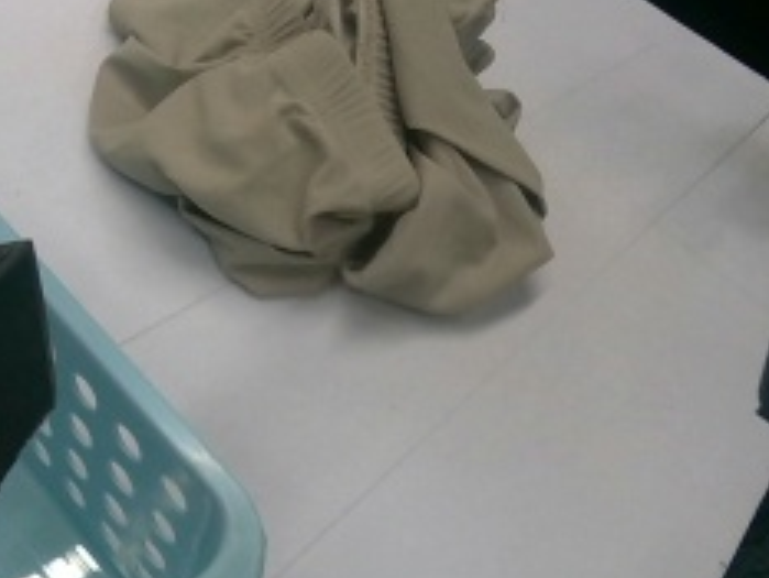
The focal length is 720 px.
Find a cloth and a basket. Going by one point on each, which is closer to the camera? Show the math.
Cloth: pixel (325, 117), depth ~ 26.5 cm
Basket: pixel (160, 513), depth ~ 15.2 cm
Compare the depths: 15.2 < 26.5
Closer to the camera: basket
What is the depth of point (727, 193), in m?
0.420
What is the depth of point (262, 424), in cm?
23.7
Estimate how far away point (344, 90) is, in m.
0.270
